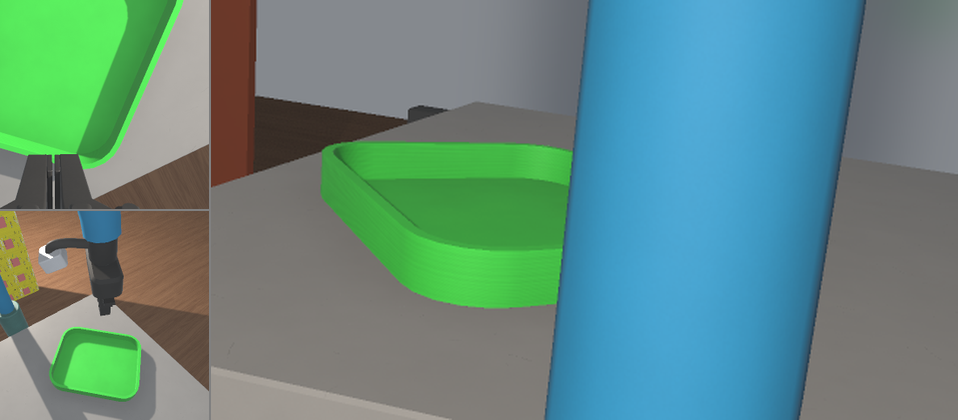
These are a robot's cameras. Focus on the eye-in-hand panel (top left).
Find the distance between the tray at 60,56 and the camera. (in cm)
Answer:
~38 centimeters
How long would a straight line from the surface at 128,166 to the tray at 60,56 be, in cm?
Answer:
~17 centimeters
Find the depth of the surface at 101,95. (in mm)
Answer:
~408 millimeters
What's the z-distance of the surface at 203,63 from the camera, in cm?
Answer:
~42 centimeters
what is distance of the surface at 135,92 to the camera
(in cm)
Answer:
~39 centimeters
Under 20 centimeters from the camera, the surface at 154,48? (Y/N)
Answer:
N
